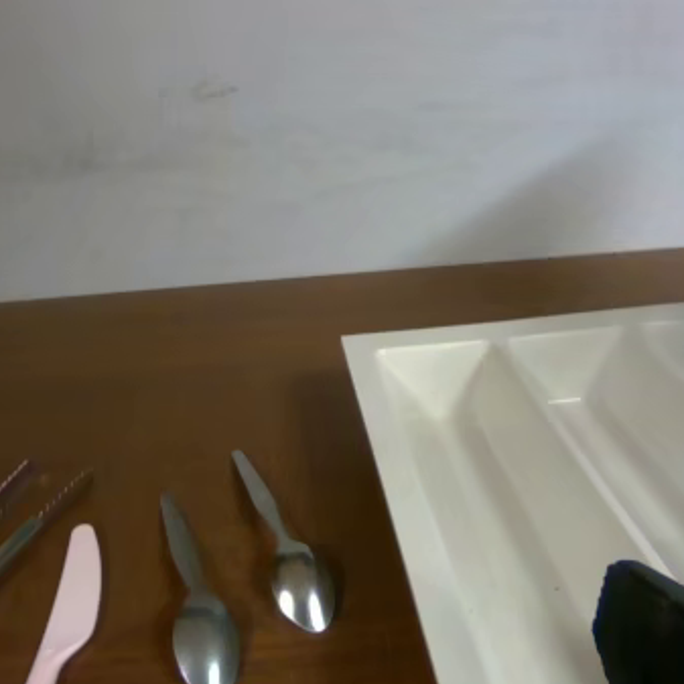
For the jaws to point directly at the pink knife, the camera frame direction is down.
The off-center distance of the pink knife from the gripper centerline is 9.9 cm to the left.
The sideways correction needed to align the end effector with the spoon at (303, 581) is 0.6 cm to the right.
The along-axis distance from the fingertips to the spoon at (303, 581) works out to 15.4 cm.
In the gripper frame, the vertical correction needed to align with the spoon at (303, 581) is 14.6 cm down.
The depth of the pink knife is 30.2 cm.
